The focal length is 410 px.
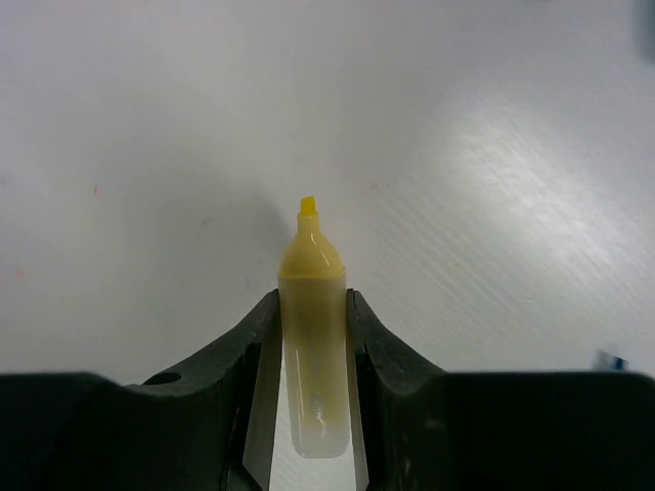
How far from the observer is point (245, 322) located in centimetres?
11.0

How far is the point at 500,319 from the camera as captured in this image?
0.616 feet

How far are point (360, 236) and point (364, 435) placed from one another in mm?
123

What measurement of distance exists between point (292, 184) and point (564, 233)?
0.12 m

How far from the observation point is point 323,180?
184 millimetres

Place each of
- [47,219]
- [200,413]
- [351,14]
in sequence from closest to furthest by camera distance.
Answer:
[200,413], [351,14], [47,219]

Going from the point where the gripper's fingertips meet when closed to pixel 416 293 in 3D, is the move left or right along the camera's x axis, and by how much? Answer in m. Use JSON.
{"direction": "right", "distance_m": 0.046}

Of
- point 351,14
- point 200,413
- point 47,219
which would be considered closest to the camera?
point 200,413

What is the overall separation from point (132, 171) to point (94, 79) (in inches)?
1.75

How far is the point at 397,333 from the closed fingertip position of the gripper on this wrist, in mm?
61

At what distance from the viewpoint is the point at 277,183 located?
7.30 inches

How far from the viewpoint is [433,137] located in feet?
0.58

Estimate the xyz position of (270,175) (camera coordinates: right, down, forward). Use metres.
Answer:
(-0.027, -0.033, 0.185)

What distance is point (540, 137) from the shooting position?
173mm

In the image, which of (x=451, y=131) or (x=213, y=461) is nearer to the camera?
(x=213, y=461)

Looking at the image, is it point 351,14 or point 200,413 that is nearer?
point 200,413

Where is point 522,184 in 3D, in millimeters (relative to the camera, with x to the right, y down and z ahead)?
(85, -28, 177)

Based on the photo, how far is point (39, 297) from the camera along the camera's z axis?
0.667ft

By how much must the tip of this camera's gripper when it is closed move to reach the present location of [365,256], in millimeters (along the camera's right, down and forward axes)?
(22, -16, 39)

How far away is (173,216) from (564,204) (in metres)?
0.18

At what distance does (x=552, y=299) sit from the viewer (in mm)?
184

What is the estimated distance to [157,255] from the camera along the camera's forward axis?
0.20 m

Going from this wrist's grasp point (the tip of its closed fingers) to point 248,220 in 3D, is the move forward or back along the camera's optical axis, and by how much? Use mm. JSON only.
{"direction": "forward", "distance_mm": 40}

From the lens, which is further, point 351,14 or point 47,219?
point 47,219

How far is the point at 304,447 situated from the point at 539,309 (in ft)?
0.40

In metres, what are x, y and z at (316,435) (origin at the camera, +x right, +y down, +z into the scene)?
(-0.005, 0.072, 0.155)

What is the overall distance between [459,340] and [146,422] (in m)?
0.17
